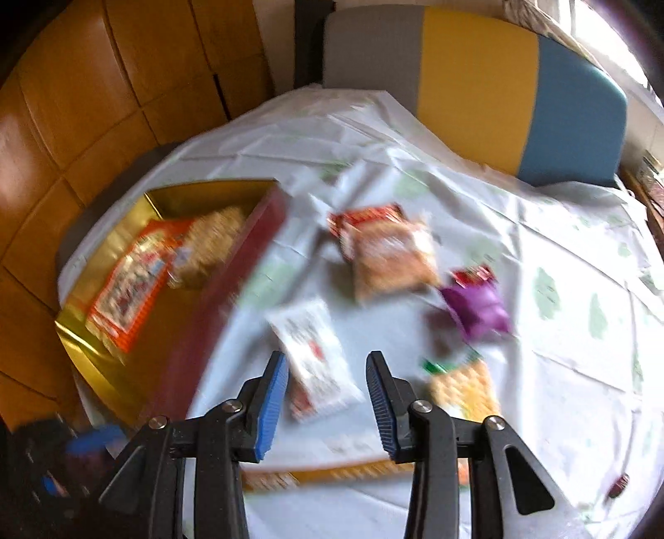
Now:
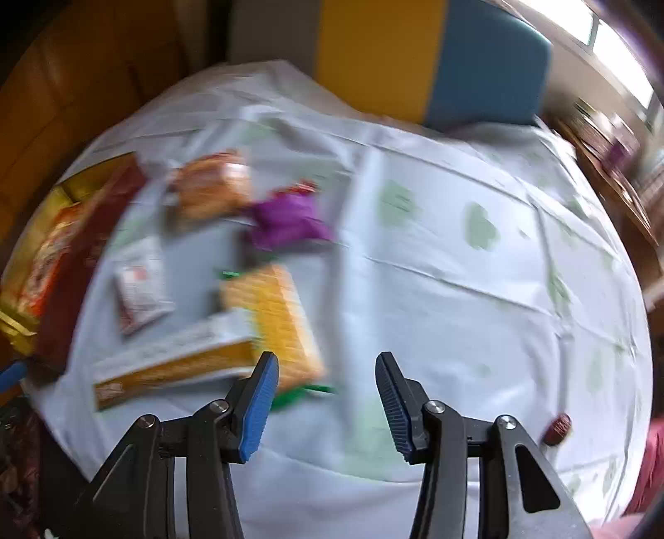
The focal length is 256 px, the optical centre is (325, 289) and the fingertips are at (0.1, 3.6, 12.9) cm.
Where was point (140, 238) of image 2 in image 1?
[300, 298]
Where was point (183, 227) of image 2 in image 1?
[361, 297]
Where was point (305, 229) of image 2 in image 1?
[500, 325]
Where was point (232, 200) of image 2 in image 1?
[424, 279]
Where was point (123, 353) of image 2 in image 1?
[298, 443]
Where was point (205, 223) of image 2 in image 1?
[386, 296]
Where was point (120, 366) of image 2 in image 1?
[298, 458]
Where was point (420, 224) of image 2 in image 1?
[562, 316]
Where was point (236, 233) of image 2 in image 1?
[424, 314]
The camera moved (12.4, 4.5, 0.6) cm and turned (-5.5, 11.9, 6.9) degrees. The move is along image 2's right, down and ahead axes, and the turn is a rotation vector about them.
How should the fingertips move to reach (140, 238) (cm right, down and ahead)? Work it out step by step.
Same point in image 1: (300, 298)
Lens distortion: too large to triangulate
Depth: about 22.4 cm
Right of the camera: about -20.5 cm
Down from the camera: about -5.7 cm
Offset = (right, down, depth) - fingertips = (-20.5, -5.7, 22.4) - (0.1, 3.6, 12.9) = (-20.6, -9.3, 9.5) cm
Between the fingers? no
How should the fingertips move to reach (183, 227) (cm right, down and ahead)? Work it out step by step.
Same point in image 1: (361, 297)
Lens distortion: too large to triangulate
Depth: about 21.2 cm
Right of the camera: about -13.6 cm
Down from the camera: about -6.0 cm
Offset = (right, down, depth) - fingertips = (-13.6, -6.0, 21.2) - (0.1, 3.6, 12.9) = (-13.7, -9.6, 8.3) cm
Between the fingers? no
